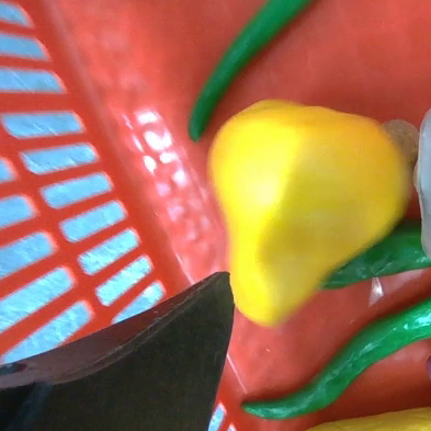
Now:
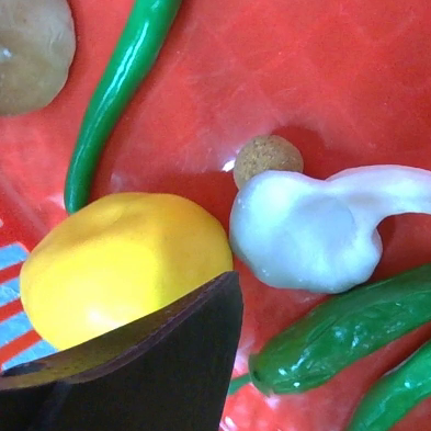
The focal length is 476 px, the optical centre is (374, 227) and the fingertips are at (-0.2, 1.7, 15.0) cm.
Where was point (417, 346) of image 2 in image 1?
[423, 296]
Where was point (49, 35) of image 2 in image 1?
out of view
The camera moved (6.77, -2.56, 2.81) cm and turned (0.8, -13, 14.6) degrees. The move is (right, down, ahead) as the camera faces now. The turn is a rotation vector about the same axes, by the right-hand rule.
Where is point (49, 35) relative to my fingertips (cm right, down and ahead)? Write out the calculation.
Same point in image 1: out of view, so can't triangulate
Depth ≈ 18.4 cm
Right of the camera ≈ -12.7 cm
Down from the camera ≈ -7.5 cm
From the fingertips = (right, down, depth) - fingertips = (-12.7, -7.5, 18.4) - (-0.2, 1.7, 15.0) = (-12.5, -9.2, 3.4) cm
Between the fingers? no
